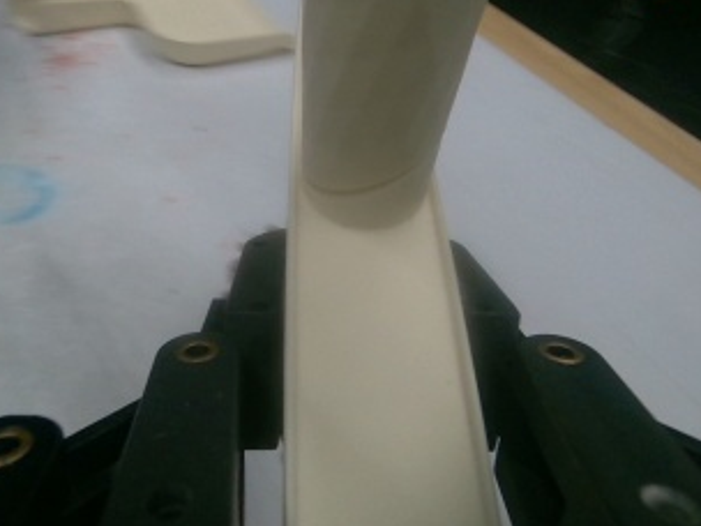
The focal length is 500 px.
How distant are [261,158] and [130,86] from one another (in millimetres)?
108

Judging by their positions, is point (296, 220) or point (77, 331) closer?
point (296, 220)

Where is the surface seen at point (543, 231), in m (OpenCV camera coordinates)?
(0.109, -0.018, 0.297)

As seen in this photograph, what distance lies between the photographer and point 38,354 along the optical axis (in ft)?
0.637

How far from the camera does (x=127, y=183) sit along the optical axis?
0.261 meters

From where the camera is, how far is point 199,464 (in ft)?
0.170

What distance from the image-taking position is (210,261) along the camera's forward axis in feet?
0.785

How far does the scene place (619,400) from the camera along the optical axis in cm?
6.5

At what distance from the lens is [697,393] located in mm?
247

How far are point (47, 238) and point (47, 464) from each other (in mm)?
211

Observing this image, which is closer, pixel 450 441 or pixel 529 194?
pixel 450 441

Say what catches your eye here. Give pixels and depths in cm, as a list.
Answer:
- brush (374, 328): 8.0 cm

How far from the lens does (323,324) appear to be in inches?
3.16

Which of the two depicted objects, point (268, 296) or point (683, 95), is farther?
point (683, 95)

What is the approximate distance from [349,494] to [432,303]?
0.107 feet

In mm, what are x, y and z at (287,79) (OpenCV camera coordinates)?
(-45, -129, 348)

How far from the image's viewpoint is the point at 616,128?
1.341ft

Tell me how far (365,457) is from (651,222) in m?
0.314
